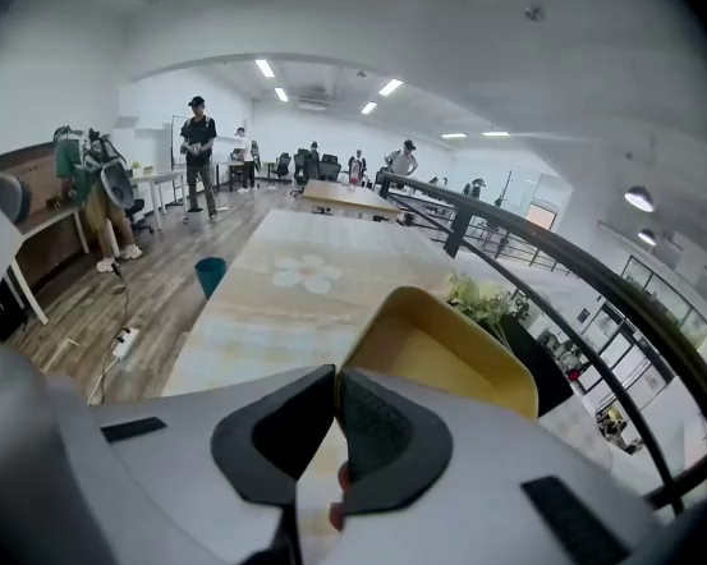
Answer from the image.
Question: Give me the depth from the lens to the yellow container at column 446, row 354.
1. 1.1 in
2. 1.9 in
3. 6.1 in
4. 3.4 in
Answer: 3

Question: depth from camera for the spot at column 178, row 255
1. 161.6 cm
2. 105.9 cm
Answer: 1

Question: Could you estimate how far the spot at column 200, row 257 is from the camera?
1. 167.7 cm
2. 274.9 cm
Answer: 1

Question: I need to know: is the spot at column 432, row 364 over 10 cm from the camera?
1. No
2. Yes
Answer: 2

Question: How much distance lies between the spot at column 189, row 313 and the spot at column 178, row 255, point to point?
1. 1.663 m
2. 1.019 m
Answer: 2

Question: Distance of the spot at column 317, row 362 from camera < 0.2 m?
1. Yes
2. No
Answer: 2

